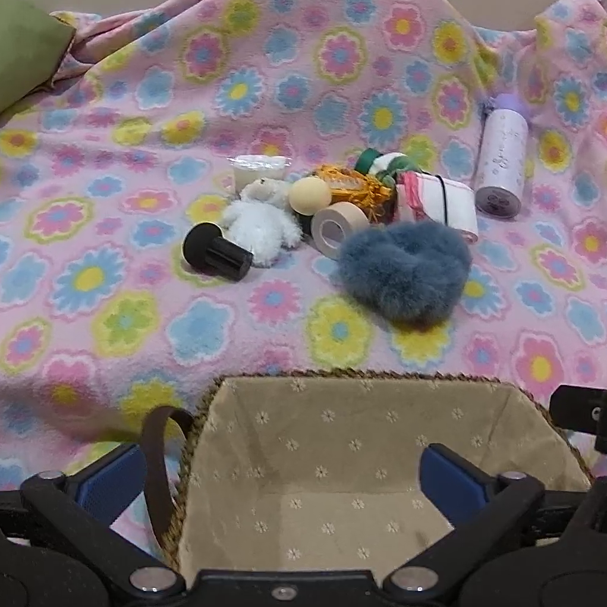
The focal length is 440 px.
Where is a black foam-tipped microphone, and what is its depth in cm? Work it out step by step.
Pixel: (210, 253)
Edges: (188, 232), (242, 277)
Apparent span = sqrt((242 - 188)^2 + (277 - 232)^2) = 70 px
Real span: about 5.7 cm
Distance = focal length * real span / apparent span = 440 * 5.7 / 70 = 35.8 cm
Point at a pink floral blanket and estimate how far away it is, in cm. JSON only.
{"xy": [59, 313], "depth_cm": 31.7}
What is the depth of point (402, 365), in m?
0.31
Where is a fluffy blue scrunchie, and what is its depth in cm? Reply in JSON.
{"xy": [408, 272], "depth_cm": 30.2}
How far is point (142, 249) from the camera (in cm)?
36.5
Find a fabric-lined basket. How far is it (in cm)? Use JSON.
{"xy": [299, 468], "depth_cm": 31.9}
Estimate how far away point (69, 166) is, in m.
0.44
